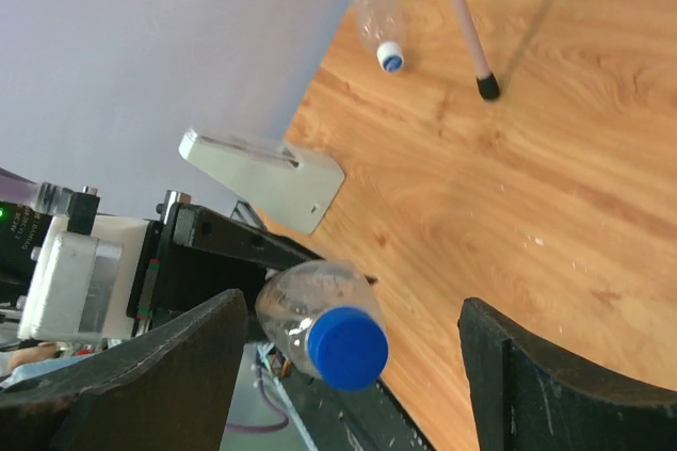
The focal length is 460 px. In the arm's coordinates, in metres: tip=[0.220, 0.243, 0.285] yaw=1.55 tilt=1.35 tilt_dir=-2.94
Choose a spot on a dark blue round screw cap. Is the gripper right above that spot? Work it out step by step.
Dark blue round screw cap: at (348, 349)
Where the gripper would land: (628, 369)
Error right in the image: about -0.021 m
Error up in the image: about -0.011 m (as if seen from straight overhead; perspective puts the point's pixel above the landing spot)
Image right, in the arm's axes = (cos(yaw), sin(yaw)) = (cos(1.55), sin(1.55)) = (0.021, 1.000)
Image up, in the arm's axes = (-sin(yaw), cos(yaw)) = (-1.000, 0.021)
Move = error right * image right + error up * image up = -0.021 * (0.021, 1.000) + (-0.011) * (-1.000, 0.021) = (0.011, -0.021) m
Target = tip + move = (0.220, 0.243) + (0.011, -0.021) = (0.231, 0.222) m
Distance to move = sqrt(0.011^2 + (-0.021)^2) = 0.024 m
Lined up (within 0.02 m)? 0.024 >= 0.02, so no
